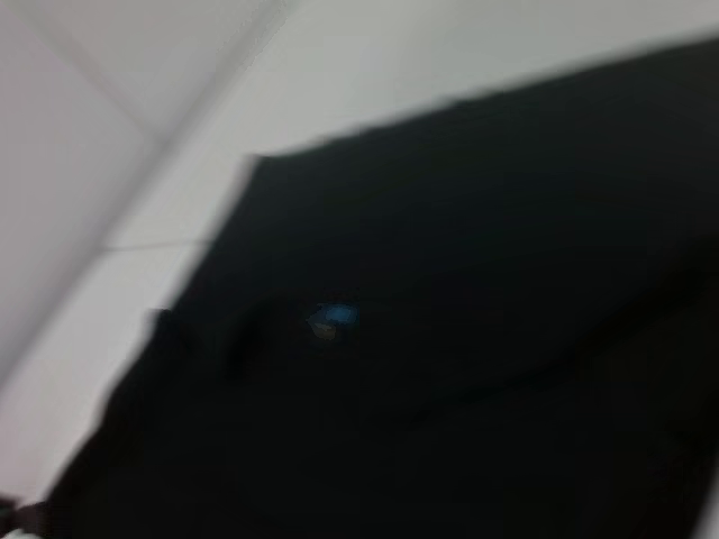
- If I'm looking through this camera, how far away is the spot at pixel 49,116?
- Approximately 87.5 centimetres.
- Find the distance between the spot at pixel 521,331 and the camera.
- About 37.7 centimetres.
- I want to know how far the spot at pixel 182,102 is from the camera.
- Roughly 100.8 centimetres from the viewpoint.
